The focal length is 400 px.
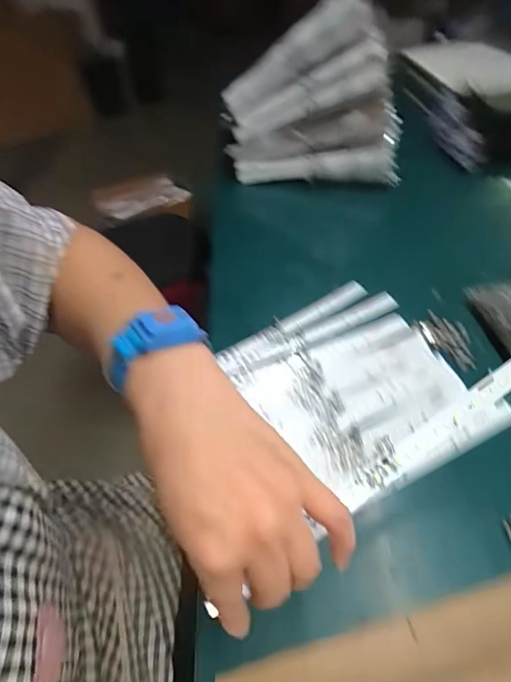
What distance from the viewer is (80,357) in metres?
0.705

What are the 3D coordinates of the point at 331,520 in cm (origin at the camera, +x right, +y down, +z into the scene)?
(4.2, 9.9, 22.4)

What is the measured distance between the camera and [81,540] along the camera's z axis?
0.353 m

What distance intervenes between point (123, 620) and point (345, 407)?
0.863 feet

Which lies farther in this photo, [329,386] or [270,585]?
[329,386]

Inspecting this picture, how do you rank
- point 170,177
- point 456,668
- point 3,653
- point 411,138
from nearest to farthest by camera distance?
point 3,653
point 456,668
point 411,138
point 170,177

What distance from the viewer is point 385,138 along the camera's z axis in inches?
31.44

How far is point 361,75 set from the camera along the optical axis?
0.769m

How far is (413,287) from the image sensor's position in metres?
0.974

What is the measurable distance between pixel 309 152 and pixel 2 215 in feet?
2.307

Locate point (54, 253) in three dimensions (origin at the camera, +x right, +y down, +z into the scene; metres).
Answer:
(-0.150, -0.065, 0.302)

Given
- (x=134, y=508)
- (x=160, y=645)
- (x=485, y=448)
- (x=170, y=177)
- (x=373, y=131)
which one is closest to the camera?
(x=160, y=645)

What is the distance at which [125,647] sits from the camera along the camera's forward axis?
12.50 inches

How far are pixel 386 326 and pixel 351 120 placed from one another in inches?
19.00

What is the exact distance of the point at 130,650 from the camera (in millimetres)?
320

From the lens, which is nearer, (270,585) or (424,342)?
(270,585)

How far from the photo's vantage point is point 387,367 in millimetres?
438

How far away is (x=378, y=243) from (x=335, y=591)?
75.2 cm

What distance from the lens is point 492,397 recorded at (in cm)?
31.9

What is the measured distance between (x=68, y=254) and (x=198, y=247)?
838 millimetres

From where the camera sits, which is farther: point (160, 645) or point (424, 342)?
point (424, 342)

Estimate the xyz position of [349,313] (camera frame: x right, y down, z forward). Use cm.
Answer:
(12.0, -3.5, 51.3)

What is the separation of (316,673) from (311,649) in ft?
0.042
